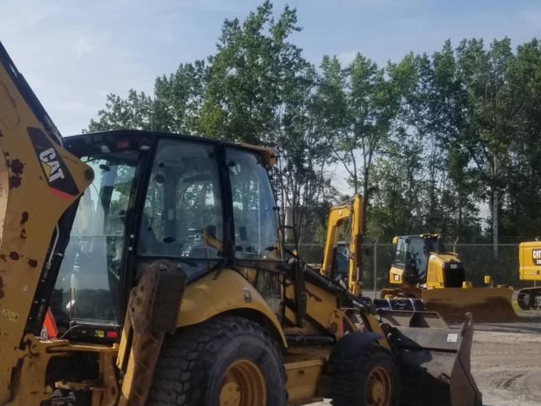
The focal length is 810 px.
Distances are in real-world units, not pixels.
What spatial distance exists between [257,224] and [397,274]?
1675 cm

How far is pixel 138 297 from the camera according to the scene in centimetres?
516

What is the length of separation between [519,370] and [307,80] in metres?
29.8

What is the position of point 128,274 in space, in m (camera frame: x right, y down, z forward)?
(-1.01, 0.50, 5.66)

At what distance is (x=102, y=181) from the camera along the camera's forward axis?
608 centimetres

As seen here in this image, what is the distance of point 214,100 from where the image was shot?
36.5 meters

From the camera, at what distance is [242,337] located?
18.8 feet

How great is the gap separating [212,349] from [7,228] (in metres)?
1.59

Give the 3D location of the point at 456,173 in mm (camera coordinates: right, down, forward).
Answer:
(10171, -1575, 45796)

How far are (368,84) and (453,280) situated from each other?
24.2 meters

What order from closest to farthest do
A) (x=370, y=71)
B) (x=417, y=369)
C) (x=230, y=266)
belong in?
(x=230, y=266) → (x=417, y=369) → (x=370, y=71)

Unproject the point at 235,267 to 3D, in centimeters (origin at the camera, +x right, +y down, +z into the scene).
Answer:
(-28, 51, 642)

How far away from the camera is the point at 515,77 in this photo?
45.7m

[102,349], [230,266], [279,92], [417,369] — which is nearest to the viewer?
[102,349]

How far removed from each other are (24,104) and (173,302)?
1640 millimetres

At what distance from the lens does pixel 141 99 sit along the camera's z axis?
4495cm

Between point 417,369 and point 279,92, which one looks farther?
point 279,92

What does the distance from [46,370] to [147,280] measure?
925 mm

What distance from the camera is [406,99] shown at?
47.2 meters

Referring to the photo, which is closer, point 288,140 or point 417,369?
point 417,369

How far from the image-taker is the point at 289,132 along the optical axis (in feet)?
132

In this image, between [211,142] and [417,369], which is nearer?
[211,142]

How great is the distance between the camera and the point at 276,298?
7029 millimetres
